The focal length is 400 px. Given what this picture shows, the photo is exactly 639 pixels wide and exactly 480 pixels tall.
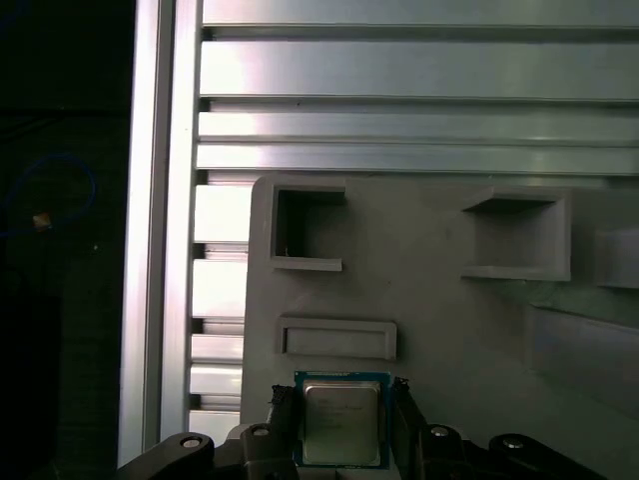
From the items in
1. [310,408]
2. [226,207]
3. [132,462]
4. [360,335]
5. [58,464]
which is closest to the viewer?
[132,462]

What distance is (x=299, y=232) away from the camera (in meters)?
0.204

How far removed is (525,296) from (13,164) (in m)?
1.332

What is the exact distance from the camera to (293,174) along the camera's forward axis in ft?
0.701

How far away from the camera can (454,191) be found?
204mm

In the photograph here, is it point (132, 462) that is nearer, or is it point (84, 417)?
point (132, 462)

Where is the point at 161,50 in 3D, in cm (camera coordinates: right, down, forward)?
(-8.8, -10.7, 21.7)

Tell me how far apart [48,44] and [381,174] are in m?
1.308

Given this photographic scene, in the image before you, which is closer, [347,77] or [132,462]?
[132,462]

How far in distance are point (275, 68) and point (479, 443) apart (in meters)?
0.224

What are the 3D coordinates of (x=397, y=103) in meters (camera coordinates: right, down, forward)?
(0.043, -0.077, 0.214)

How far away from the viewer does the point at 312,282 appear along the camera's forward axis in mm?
204

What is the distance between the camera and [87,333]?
106.3 centimetres

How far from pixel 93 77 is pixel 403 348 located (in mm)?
1236

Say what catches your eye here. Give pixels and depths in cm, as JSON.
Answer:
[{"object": "cpu", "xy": [341, 425], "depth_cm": 14.6}]

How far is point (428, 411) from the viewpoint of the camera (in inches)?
7.85

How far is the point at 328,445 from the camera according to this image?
146 mm

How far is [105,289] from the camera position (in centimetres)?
106.9
